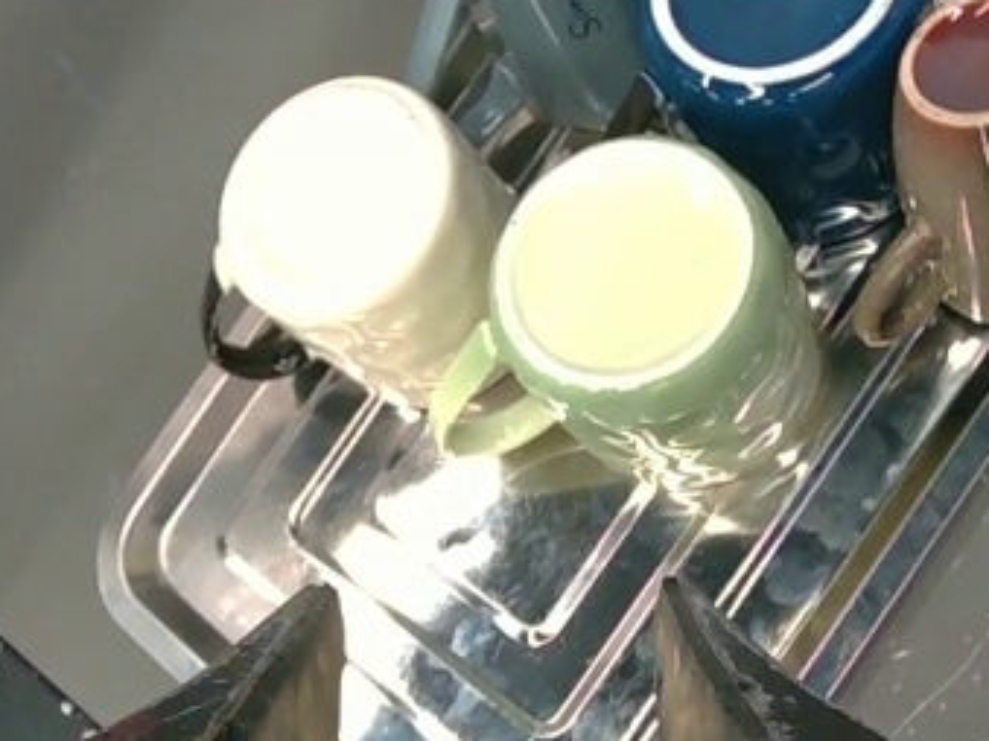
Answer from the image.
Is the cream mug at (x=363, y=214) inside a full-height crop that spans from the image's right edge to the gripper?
No
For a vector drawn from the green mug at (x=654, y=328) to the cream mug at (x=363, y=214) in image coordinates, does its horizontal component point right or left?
Left
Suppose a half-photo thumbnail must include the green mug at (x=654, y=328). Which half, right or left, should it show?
Right
